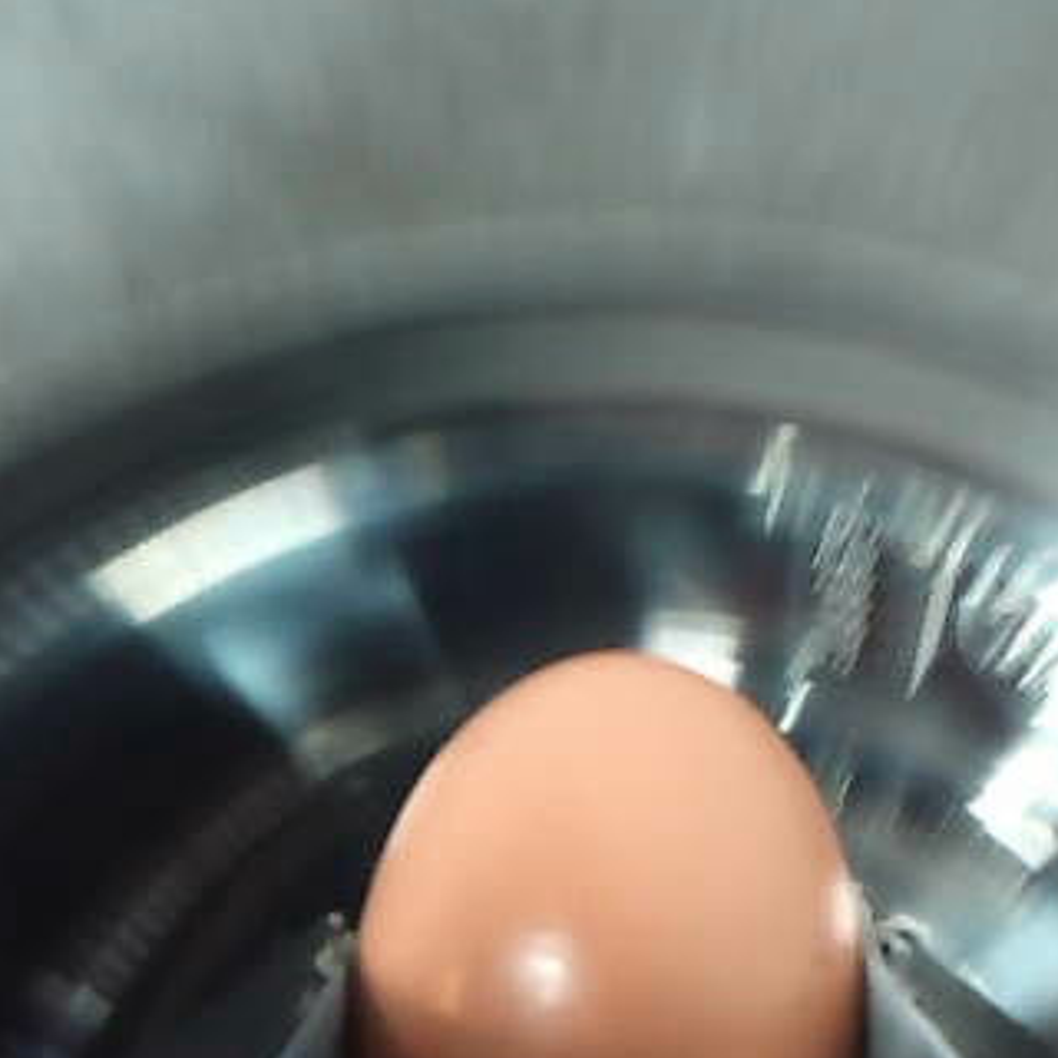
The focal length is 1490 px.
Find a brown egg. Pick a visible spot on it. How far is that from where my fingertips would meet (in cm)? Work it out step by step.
Where the fingertips would meet: at (623, 957), depth ≈ 13.4 cm
Brown egg: at (610, 970), depth ≈ 10.5 cm
Ahead = object depth − fingertip depth = 10.5 − 13.4 = -2.9 cm
Right of the fingertips ≈ -0.1 cm
Down from the fingertips ≈ -0.5 cm
Total distance = √(ahead² + right² + down²) = √((-2.9)² + (-0.1)² + (-0.5)²) = 2.9 cm
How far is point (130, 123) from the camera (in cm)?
37.1
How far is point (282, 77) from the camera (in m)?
0.372
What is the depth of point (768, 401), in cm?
16.7
